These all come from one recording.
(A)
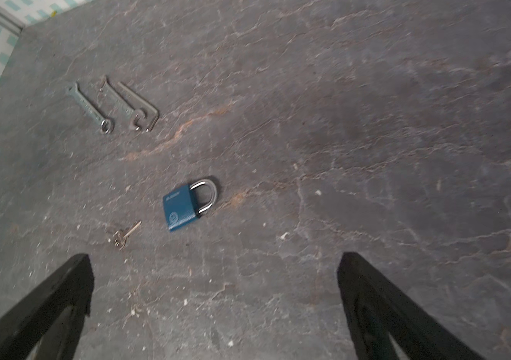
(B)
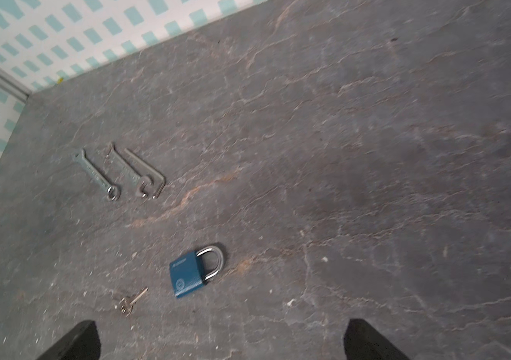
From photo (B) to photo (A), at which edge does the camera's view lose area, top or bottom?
top
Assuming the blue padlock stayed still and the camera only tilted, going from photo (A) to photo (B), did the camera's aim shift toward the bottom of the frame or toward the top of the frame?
toward the top of the frame
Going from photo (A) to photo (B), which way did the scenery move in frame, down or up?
down
